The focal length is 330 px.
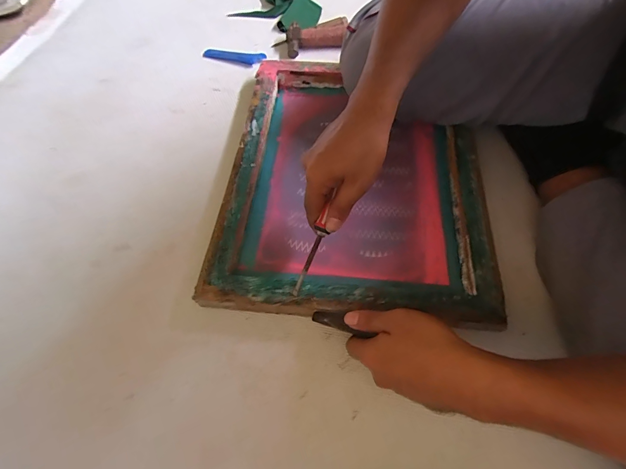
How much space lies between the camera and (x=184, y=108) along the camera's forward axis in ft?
1.971

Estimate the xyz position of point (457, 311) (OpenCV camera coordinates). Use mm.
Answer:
(165, 88, 377)

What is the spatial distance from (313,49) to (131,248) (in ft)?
1.640

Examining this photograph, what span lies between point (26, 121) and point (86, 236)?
0.273 meters

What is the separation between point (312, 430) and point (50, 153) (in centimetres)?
58.5

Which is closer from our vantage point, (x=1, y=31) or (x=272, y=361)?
(x=272, y=361)

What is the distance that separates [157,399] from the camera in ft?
1.209

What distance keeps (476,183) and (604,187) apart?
138 millimetres

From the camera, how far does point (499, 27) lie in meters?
0.385

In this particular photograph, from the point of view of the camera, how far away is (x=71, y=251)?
464mm

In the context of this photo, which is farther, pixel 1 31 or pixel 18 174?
pixel 1 31

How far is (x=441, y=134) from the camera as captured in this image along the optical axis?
54.2cm

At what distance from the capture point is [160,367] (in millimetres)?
387

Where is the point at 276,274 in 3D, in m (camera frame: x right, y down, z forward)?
(-0.048, 0.052, 0.430)

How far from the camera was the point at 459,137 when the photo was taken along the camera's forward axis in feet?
1.607

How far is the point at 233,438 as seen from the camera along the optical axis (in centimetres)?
35.1

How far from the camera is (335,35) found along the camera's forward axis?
2.151ft

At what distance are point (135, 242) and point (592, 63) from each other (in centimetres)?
62.4

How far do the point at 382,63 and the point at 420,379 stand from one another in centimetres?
29.0

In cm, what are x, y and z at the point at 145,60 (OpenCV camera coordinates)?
(-33.4, -34.8, 65.9)

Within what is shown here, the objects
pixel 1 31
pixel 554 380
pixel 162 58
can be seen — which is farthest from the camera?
pixel 1 31

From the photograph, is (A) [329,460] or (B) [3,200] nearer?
(A) [329,460]

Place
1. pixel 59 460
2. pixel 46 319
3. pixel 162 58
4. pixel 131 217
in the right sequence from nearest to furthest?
pixel 59 460
pixel 46 319
pixel 131 217
pixel 162 58
